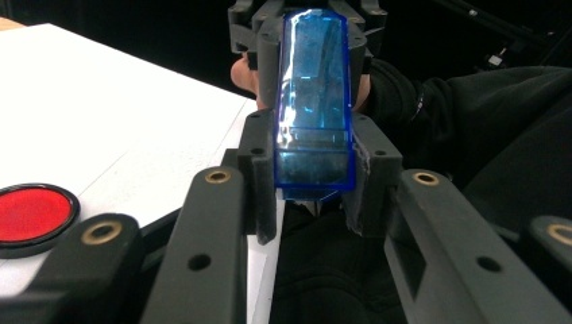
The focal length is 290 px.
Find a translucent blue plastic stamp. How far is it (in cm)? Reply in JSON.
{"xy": [315, 172], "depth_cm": 10.2}
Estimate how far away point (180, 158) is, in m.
0.370
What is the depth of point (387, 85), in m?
0.278
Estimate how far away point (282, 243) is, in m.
0.350
